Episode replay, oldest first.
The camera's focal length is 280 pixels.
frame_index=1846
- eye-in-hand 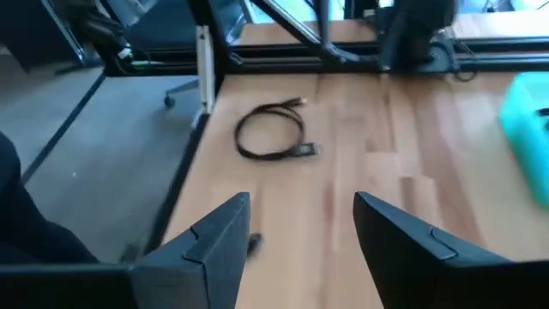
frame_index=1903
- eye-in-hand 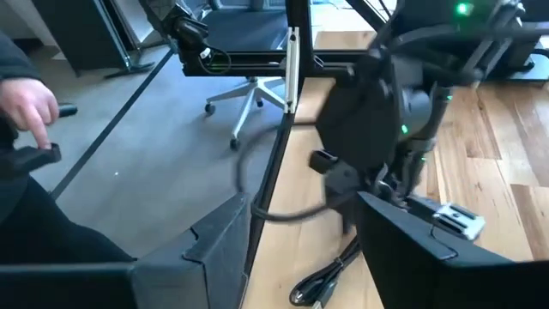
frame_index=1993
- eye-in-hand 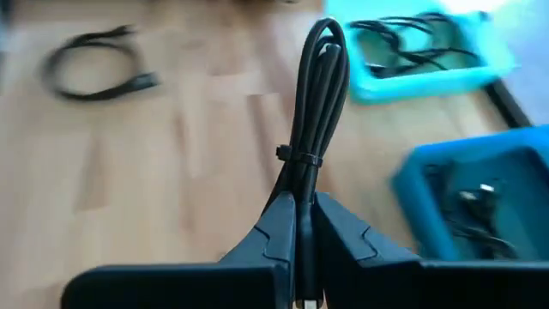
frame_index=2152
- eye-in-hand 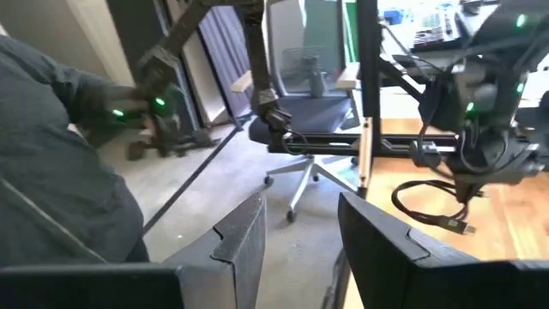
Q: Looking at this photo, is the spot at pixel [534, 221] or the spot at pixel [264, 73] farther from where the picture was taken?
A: The spot at pixel [264, 73] is deeper.
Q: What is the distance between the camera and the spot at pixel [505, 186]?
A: Its depth is about 20.2 inches.
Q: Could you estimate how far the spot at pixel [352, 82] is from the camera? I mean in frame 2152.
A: I'd estimate 48.0 inches.
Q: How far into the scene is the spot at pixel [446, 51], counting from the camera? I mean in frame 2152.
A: 36.4 inches or so.
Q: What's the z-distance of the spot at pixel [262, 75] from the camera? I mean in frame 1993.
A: The depth is 16.7 inches.
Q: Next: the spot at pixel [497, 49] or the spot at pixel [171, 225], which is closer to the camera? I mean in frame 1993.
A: The nearer one is the spot at pixel [171, 225].
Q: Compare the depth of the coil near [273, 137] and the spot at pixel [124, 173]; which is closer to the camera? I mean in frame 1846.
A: Looks like the coil near [273, 137].
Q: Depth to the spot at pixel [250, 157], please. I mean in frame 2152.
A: That's 95.3 inches.
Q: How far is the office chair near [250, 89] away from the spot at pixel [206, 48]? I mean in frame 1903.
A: ~45.6 inches
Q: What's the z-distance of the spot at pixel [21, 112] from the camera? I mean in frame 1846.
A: Somewhere near 81.0 inches.
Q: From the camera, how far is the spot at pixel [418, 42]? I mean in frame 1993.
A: It's roughly 19.1 inches from the lens.
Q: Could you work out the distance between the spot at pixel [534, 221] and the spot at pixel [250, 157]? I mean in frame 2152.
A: About 82.2 inches apart.
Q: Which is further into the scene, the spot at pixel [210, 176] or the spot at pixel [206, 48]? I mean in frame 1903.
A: The spot at pixel [210, 176] lies farther out.
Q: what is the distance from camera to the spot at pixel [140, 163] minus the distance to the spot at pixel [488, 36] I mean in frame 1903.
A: Around 59.1 inches, I think.
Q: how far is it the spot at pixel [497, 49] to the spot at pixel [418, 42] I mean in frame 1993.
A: They're about 4.6 inches apart.
